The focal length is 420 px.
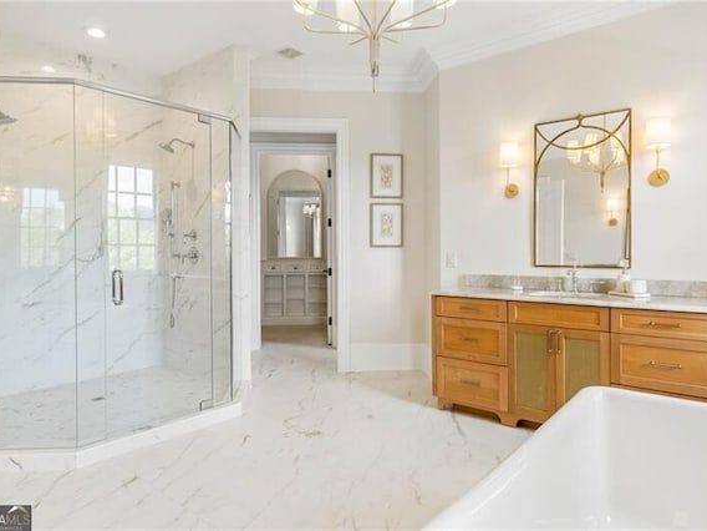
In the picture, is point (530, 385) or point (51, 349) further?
point (51, 349)

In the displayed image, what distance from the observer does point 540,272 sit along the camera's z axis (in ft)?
10.5

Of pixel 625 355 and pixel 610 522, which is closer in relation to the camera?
pixel 610 522

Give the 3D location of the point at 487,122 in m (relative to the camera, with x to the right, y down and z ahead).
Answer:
(1.08, -1.15, 3.44)

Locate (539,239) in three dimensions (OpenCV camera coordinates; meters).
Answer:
(1.40, -0.19, 3.21)

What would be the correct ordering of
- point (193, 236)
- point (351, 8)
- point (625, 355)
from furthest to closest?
1. point (193, 236)
2. point (625, 355)
3. point (351, 8)

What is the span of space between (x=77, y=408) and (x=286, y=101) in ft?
9.98

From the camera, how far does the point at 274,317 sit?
6762mm

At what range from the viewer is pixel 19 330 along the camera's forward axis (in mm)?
3326

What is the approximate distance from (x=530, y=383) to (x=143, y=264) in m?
3.26

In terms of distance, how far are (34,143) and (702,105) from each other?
4687 millimetres

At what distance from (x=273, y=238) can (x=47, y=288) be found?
11.7ft

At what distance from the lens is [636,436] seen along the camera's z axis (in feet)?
5.13

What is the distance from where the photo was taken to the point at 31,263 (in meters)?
3.33

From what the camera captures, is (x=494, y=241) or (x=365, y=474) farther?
(x=494, y=241)

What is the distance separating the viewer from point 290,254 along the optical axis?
6.75 meters

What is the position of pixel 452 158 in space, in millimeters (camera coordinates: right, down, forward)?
(833, -897, 3583)

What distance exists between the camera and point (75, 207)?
10.9ft

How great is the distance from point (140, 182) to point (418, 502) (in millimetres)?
3344

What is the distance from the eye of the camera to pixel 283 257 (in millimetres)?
6719

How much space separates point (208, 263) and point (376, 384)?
1.79 metres

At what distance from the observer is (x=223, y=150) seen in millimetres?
3446

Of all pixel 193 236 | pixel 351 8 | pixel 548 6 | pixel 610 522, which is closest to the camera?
pixel 610 522
